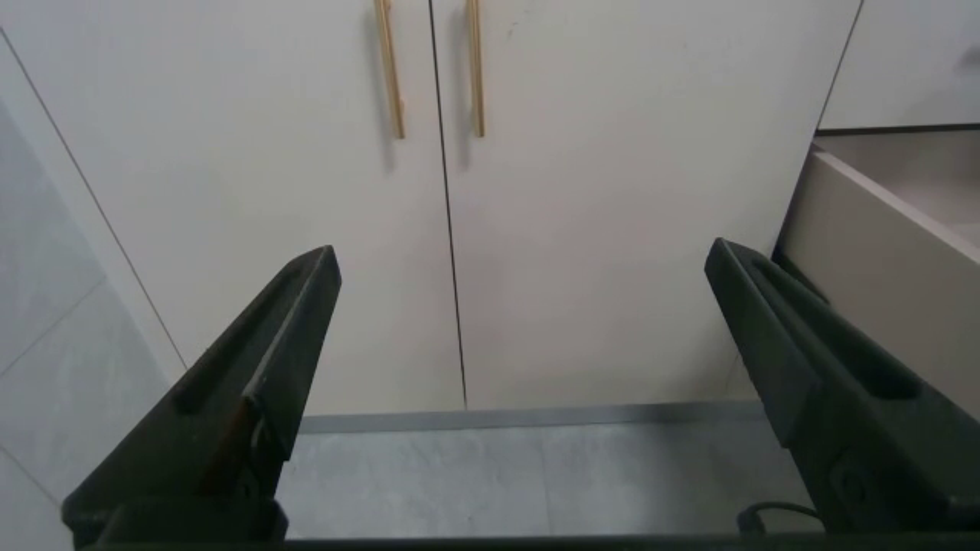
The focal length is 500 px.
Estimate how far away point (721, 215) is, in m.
0.589
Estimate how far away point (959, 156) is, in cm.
55.4
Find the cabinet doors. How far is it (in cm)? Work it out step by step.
Position in the image: (614, 199)
Edges: (450, 204), (787, 204)
Span in pixels = 787 - 450 = 337 px
Actual span ≈ 39.5 cm
Distance = focal length * actual span / span in pixels = 500 * 39.5 / 337 = 58.6 cm
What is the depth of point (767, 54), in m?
0.485
